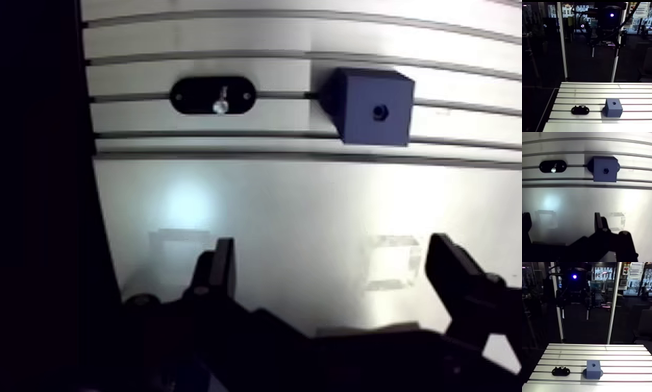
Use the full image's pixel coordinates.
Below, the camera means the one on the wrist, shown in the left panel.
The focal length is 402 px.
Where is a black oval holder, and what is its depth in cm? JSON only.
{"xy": [193, 97], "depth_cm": 46.0}
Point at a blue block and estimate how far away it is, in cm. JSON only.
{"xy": [374, 108], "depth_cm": 41.0}
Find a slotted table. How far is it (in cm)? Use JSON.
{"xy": [344, 199], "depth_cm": 51.6}
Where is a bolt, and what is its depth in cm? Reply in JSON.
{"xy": [222, 101], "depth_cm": 42.7}
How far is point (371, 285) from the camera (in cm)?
57.8
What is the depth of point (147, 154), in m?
0.505
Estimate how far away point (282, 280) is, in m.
0.576
